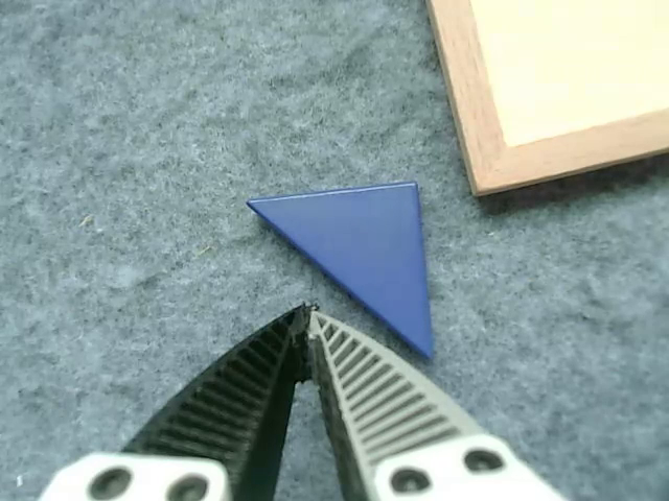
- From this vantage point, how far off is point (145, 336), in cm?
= 14.1
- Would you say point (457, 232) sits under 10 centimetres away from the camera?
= Nope.
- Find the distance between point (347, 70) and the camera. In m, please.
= 0.136
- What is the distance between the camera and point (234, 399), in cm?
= 9.3
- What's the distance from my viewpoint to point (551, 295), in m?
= 0.122
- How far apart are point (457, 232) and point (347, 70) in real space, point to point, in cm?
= 5.6
